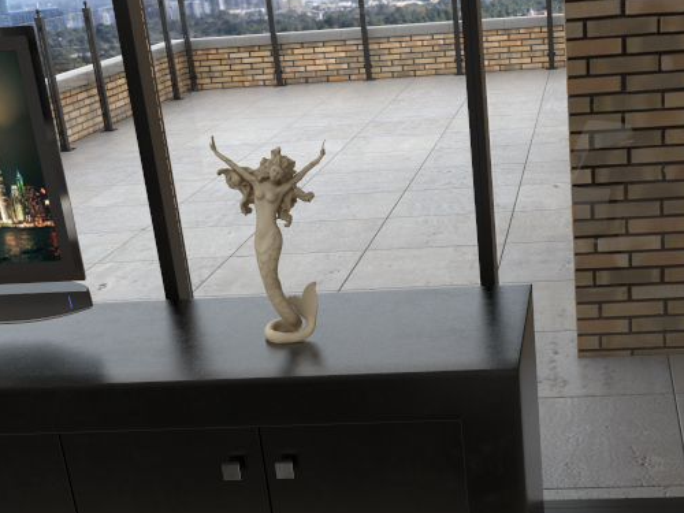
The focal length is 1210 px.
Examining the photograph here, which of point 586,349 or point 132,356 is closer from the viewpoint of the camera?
point 132,356

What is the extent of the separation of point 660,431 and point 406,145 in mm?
1036

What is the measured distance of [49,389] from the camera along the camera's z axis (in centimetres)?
266

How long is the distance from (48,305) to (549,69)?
1.34 meters

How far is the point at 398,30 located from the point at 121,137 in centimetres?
79

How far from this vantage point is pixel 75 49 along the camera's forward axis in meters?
3.29

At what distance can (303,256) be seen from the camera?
3.31 metres

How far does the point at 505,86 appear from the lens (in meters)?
3.10

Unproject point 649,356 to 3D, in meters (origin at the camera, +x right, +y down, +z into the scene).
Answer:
(0.83, 0.26, 3.20)

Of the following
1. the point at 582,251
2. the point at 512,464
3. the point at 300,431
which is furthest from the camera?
the point at 582,251

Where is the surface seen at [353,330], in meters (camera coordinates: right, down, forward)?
(0.03, 0.17, 2.81)

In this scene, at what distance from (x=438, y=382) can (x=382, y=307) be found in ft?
1.67

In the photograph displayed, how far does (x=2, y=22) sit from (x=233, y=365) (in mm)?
1206

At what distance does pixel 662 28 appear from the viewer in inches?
118

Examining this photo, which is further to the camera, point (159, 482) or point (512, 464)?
point (159, 482)

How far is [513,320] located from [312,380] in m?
0.52

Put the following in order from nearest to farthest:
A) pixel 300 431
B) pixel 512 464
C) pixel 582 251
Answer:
pixel 512 464 → pixel 300 431 → pixel 582 251

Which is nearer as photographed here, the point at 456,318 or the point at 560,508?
the point at 456,318

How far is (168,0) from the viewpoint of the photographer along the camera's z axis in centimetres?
321

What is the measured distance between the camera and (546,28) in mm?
3042

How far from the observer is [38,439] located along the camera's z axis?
280 centimetres

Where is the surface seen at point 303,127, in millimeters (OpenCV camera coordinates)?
(-95, -323, 3224)

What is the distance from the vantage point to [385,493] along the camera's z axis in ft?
8.78
